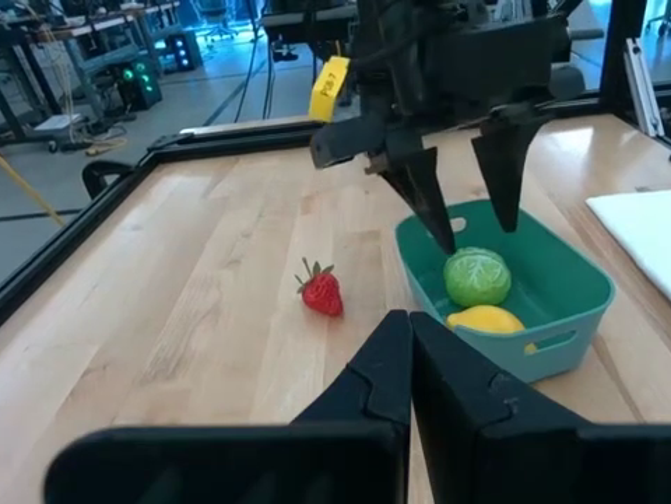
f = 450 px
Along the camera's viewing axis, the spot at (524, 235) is 0.35m out.
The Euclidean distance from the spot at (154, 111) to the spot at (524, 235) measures 4.40m.
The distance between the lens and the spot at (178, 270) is 0.47m.
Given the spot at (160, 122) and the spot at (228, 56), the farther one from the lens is the spot at (228, 56).
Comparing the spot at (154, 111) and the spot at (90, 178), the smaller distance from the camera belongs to the spot at (90, 178).
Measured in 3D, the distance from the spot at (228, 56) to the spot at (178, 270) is 5.60m.
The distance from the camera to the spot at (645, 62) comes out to 0.61m.
